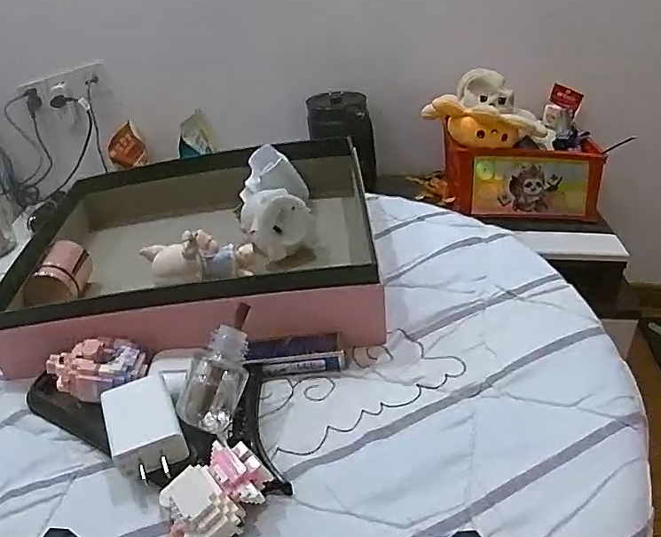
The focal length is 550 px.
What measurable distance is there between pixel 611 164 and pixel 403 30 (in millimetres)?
617

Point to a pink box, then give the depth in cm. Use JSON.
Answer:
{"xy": [180, 330], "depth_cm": 34.1}

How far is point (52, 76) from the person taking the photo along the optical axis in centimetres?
120.1

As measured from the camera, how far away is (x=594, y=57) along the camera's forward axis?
1.14 metres

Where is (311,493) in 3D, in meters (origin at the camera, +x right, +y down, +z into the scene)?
(-0.008, 0.112, 0.257)

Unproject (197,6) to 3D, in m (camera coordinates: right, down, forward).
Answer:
(-0.275, -0.616, 1.132)

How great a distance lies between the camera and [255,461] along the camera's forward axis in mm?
246

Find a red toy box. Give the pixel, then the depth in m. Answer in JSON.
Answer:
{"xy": [528, 174], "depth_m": 1.069}

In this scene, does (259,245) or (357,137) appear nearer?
(259,245)

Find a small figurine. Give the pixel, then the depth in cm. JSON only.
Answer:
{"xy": [195, 256], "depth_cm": 38.5}

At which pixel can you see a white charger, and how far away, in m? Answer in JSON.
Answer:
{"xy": [141, 423], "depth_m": 0.270}

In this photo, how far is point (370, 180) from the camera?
1211 millimetres

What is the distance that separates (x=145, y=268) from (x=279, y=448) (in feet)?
0.78

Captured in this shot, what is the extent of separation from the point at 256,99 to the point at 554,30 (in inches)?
28.35

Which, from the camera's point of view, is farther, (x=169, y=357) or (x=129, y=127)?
(x=129, y=127)

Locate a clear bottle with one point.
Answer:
(217, 377)

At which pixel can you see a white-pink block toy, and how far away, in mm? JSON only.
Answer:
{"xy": [212, 501], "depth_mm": 230}

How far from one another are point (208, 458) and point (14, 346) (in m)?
0.18

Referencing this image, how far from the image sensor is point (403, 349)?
0.34 meters

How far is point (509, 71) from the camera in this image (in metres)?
1.19

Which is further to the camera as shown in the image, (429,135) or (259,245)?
(429,135)

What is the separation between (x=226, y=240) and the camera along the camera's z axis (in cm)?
47.9

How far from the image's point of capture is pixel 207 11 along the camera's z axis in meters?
1.14
